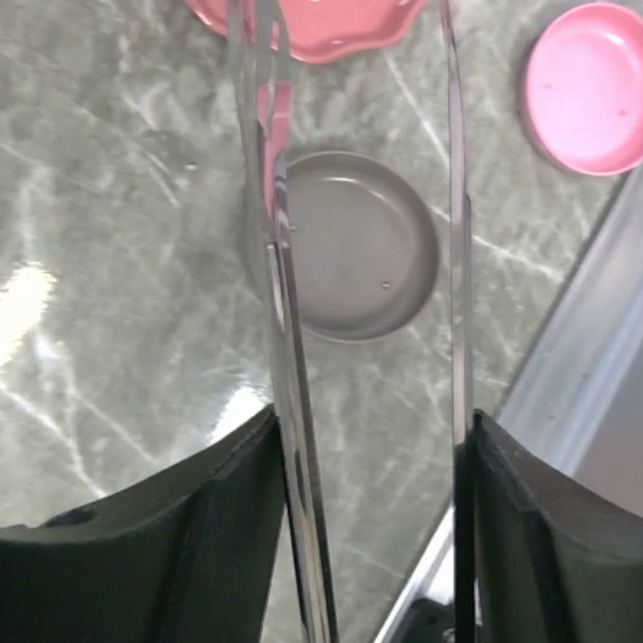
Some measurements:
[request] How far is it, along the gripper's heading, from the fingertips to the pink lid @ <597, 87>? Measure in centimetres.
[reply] 32.6 centimetres.
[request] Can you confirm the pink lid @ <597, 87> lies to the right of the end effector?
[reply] Yes.
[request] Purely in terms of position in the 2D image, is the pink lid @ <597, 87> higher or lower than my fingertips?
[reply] Higher.
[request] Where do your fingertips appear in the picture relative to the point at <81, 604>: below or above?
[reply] Above.
